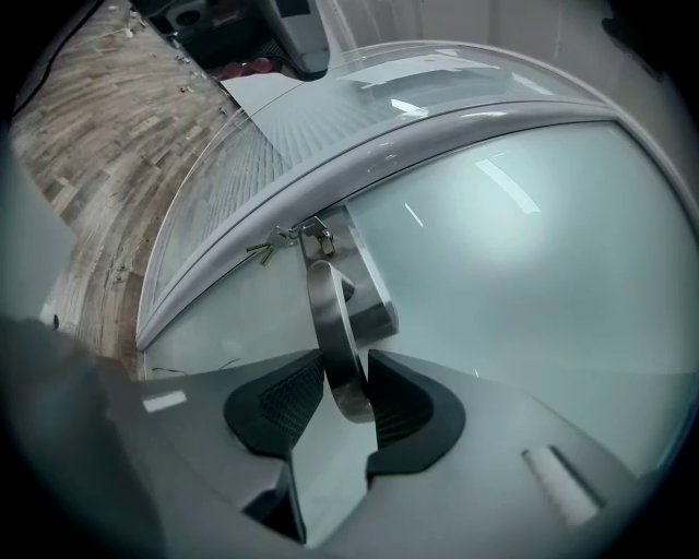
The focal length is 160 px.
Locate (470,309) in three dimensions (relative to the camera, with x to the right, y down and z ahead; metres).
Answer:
(0.092, 0.026, 0.109)

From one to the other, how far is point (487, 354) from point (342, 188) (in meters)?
0.203

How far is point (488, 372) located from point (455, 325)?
4.5 cm

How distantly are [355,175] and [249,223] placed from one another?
139mm

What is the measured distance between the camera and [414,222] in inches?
5.77

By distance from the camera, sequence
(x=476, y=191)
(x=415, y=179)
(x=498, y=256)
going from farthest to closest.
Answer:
(x=415, y=179)
(x=476, y=191)
(x=498, y=256)

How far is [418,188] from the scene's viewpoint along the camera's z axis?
156mm

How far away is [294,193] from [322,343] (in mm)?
158

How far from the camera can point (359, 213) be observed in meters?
0.168

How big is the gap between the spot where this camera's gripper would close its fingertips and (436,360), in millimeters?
71

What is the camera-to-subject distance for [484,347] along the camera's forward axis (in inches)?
3.83

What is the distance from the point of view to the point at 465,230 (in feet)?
0.417

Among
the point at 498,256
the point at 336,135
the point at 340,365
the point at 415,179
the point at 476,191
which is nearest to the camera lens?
the point at 340,365

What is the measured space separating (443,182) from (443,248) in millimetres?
79

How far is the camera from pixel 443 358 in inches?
4.16

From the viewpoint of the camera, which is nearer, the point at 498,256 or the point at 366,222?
the point at 498,256

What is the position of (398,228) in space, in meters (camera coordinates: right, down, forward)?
(0.045, -0.044, 0.150)

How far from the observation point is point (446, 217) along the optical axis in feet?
0.449

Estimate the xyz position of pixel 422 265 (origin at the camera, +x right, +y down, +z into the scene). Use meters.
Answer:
(0.060, -0.008, 0.132)

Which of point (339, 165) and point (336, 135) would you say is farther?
point (336, 135)

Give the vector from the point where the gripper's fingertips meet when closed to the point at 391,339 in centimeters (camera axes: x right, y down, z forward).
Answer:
(4.1, 0.0, 2.4)

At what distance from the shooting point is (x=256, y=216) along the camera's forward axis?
180mm

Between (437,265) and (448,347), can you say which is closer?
(448,347)

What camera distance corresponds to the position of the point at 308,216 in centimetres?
18.3

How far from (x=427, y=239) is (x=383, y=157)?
99 millimetres

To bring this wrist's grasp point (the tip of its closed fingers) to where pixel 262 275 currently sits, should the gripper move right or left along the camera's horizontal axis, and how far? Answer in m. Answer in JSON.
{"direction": "left", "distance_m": 0.104}
